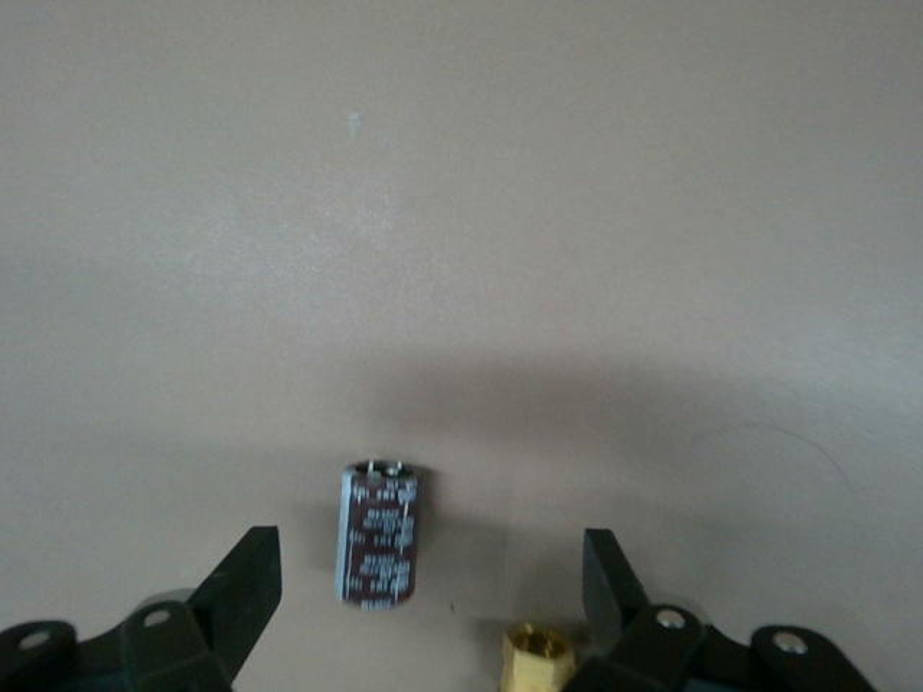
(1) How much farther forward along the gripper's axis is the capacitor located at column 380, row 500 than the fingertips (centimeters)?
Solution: about 3.1 centimeters
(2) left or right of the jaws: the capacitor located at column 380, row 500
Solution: left
